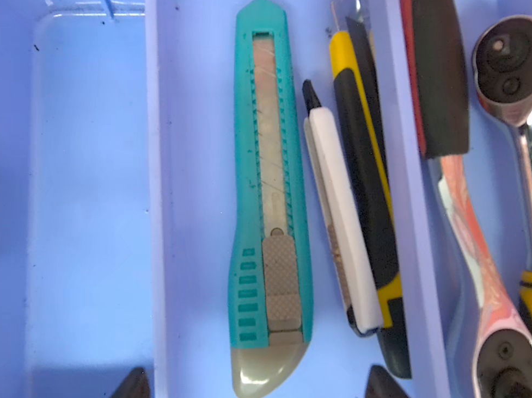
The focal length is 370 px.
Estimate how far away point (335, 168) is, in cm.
14.8
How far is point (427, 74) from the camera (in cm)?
12.5
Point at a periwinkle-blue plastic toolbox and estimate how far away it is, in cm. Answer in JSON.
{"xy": [78, 205], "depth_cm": 22.6}
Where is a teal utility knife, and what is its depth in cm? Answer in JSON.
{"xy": [270, 273], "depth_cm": 14.4}
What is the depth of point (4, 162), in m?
0.198
